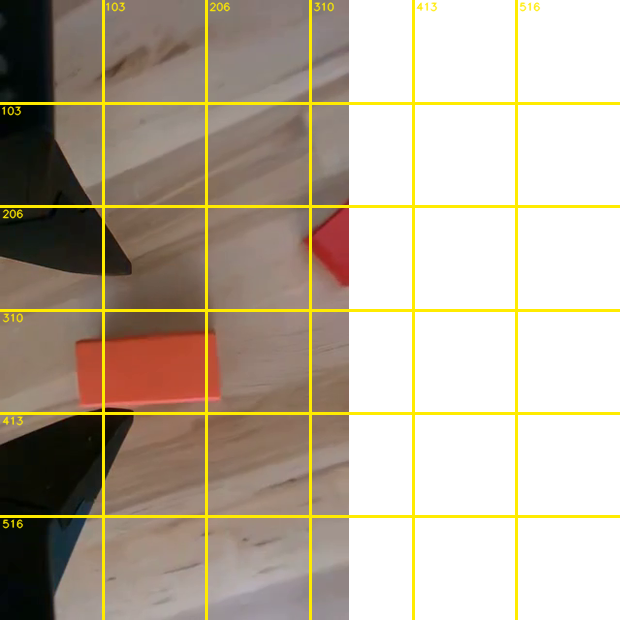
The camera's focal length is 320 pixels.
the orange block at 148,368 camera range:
5.1 in
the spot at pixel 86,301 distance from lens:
6.9 in
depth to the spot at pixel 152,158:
6.6 in
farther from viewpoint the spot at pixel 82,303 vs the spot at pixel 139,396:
the spot at pixel 82,303
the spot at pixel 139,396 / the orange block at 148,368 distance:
0.5 in
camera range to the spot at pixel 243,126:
6.4 in
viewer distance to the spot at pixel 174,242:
6.6 in
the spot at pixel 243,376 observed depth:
6.5 in
